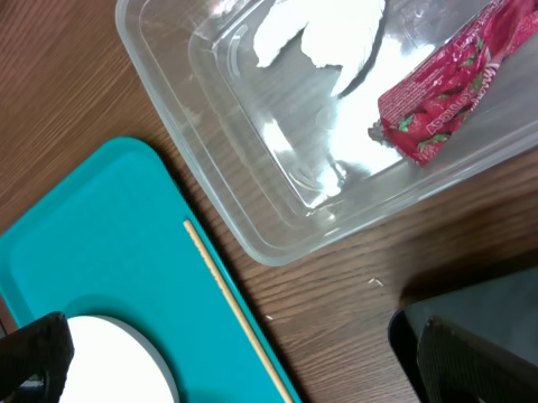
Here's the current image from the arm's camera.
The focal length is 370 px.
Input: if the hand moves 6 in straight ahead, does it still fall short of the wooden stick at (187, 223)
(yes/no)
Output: yes
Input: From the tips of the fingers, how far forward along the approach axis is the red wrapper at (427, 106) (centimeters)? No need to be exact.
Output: about 15 cm
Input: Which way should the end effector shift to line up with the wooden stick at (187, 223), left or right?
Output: left
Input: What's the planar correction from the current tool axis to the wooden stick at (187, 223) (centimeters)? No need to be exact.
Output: left by 5 cm and down by 9 cm
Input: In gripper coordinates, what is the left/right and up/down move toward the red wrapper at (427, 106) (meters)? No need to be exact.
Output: right by 0.11 m and up by 0.03 m
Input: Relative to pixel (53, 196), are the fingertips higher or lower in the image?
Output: lower
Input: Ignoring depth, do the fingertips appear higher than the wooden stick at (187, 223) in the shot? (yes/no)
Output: no
